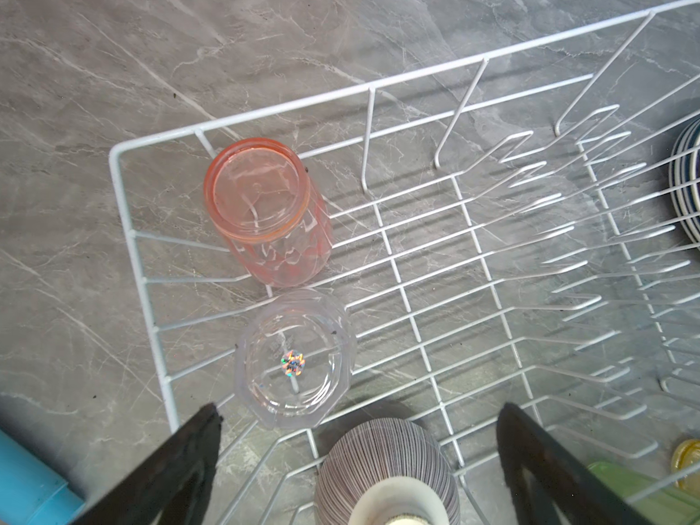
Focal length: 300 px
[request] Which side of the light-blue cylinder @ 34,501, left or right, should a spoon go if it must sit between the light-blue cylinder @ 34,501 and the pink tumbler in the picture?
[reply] right
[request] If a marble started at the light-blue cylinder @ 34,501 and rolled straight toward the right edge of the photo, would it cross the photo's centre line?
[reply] yes
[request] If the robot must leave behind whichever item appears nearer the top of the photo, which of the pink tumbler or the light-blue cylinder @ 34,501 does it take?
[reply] the light-blue cylinder
